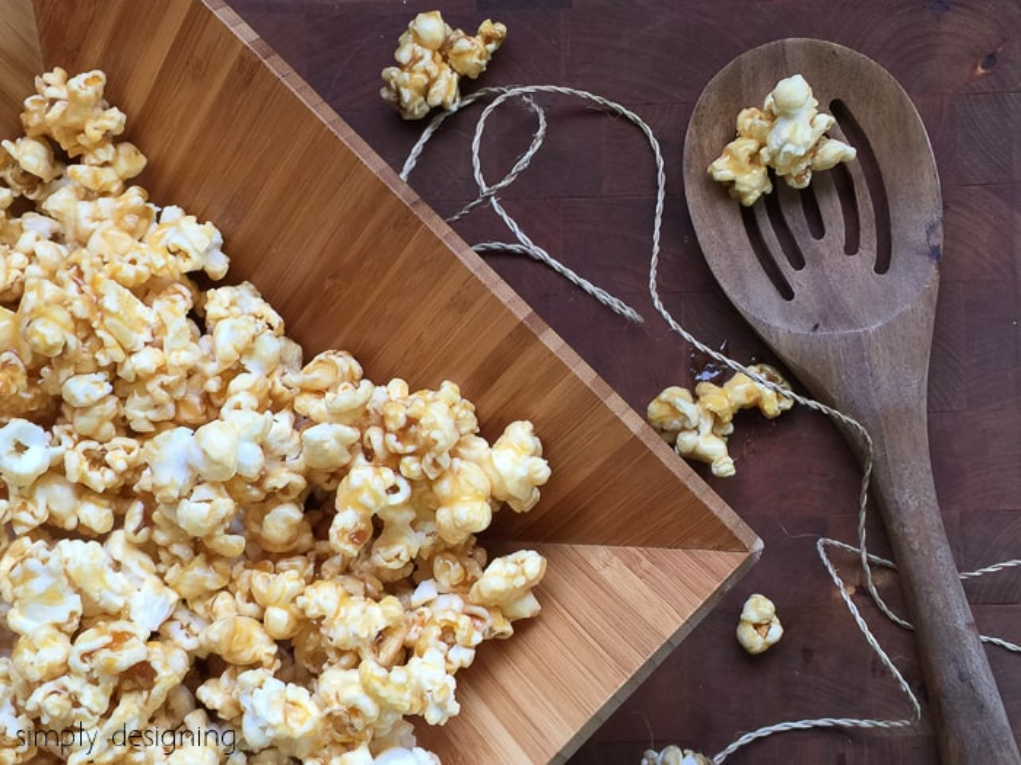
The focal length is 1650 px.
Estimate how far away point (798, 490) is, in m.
0.441
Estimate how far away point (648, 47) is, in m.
0.448
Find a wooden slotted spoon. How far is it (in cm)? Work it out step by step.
Position in the image: (859, 325)
Edge pixels: (778, 45), (982, 762)
Apparent size = sqrt((982 - 778)**2 + (762 - 45)**2) = 745 px
Real size ~ 19.9 cm
Distance from the camera = focal length * real size / apparent size = 1650 * 19.9 / 745 = 44.1 cm
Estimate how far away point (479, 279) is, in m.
0.380
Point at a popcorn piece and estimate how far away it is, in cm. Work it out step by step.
Position in the image: (779, 143)
Edge pixels: (722, 182), (827, 114)
Apparent size = sqrt((827 - 722)**2 + (182 - 114)**2) = 125 px
Real size ~ 3.3 cm
Distance from the camera = focal length * real size / apparent size = 1650 * 3.3 / 125 = 43.6 cm
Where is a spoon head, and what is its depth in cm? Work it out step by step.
Position in the image: (839, 209)
Edge pixels: (786, 40), (848, 331)
Apparent size = sqrt((848 - 786)**2 + (331 - 40)**2) = 298 px
Real size ~ 8.0 cm
Distance from the camera = focal length * real size / apparent size = 1650 * 8.0 / 298 = 44.3 cm
